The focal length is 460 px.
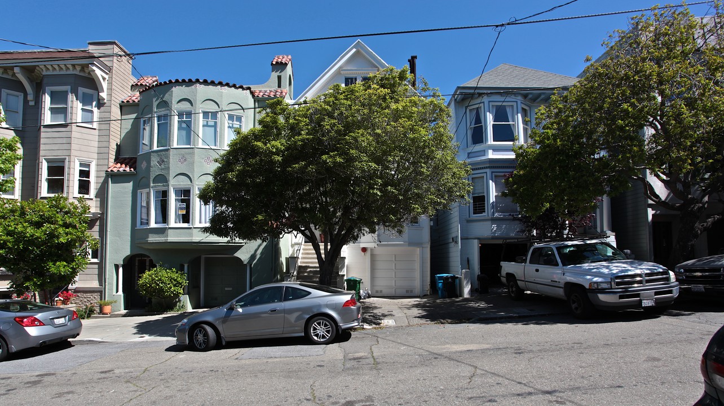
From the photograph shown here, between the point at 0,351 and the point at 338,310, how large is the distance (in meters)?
6.92

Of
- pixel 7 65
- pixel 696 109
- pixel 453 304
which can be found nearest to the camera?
pixel 696 109

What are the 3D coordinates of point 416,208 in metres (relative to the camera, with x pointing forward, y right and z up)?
(11.25, 1.35, -0.15)

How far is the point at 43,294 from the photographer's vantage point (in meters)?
17.5

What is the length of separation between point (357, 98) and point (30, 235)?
11.0 m

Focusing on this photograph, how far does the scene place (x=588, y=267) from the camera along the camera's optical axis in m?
11.2

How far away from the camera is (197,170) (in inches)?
674

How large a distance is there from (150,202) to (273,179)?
27.0ft

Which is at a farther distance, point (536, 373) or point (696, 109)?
point (696, 109)

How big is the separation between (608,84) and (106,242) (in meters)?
18.0

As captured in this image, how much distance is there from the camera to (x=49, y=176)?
18.0 metres

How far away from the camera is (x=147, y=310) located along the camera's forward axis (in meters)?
16.8

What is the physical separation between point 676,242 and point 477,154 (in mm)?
7527

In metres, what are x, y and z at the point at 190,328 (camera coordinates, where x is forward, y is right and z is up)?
(9.55, -3.58, -2.62)

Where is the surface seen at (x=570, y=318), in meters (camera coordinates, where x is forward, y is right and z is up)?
(11.26, 5.13, -2.85)

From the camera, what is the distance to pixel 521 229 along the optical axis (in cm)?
1747

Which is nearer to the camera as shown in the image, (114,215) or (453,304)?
(453,304)

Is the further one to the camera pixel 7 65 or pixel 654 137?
pixel 7 65

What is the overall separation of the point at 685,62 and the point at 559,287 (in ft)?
21.9

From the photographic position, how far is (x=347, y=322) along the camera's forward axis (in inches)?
373

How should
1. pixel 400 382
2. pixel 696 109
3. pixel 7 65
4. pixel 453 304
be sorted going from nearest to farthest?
pixel 400 382
pixel 696 109
pixel 453 304
pixel 7 65

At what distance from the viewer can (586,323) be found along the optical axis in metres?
10.3

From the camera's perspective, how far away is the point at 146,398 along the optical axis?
20.0 ft
